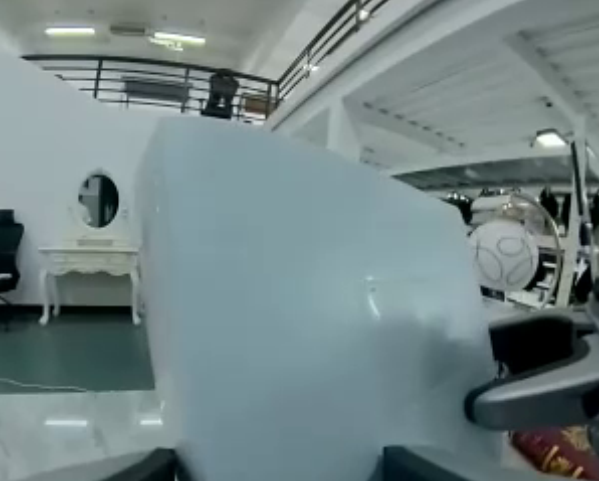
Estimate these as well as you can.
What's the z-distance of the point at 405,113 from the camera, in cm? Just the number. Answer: 354.4
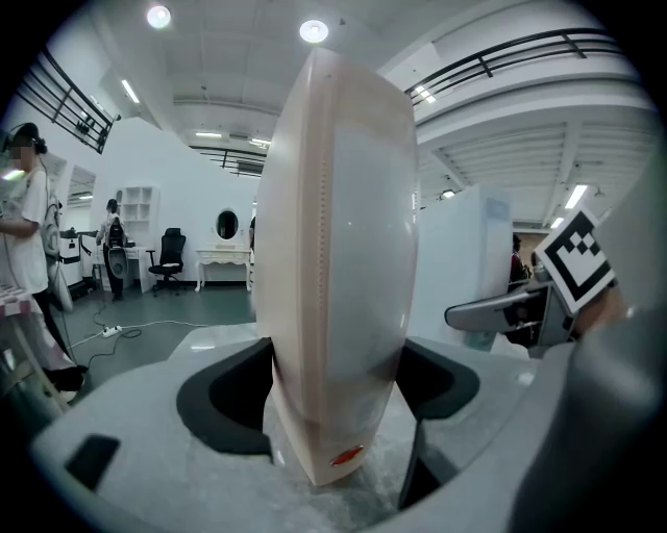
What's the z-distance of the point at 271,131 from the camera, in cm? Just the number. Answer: 542.8
